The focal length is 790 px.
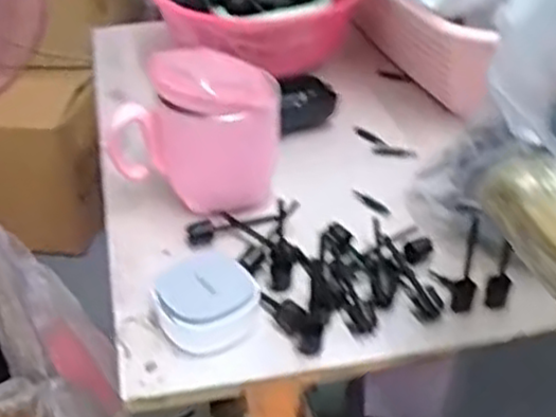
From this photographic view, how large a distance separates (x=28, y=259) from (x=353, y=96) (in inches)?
24.03

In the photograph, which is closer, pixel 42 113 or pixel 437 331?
pixel 437 331

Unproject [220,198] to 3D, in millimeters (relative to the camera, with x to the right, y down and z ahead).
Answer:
(-39, -7, 545)

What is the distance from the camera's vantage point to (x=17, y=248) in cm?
105.3

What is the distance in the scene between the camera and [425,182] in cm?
53.5

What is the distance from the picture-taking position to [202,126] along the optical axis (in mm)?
503

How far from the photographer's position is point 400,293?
1.546ft

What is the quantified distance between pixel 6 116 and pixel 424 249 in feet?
3.67

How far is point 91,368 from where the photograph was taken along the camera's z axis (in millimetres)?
1057

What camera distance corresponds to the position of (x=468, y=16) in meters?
0.57

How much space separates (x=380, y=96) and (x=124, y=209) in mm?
237

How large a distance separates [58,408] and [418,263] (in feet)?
1.30

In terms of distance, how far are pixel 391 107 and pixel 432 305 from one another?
0.22m

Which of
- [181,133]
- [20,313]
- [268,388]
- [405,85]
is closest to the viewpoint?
[268,388]

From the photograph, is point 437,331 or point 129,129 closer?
point 437,331

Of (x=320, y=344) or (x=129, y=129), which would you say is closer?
(x=320, y=344)

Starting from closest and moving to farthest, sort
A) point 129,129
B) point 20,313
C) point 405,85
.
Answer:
point 129,129
point 405,85
point 20,313

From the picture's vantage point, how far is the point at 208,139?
0.51m

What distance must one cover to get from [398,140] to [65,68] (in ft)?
3.25

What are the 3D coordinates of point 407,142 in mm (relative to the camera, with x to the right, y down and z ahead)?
(99, -51, 609)

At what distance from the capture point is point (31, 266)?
3.485ft

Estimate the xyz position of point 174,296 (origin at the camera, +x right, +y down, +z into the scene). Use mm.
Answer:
(-58, 50, 445)

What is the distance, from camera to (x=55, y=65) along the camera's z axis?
4.703 ft
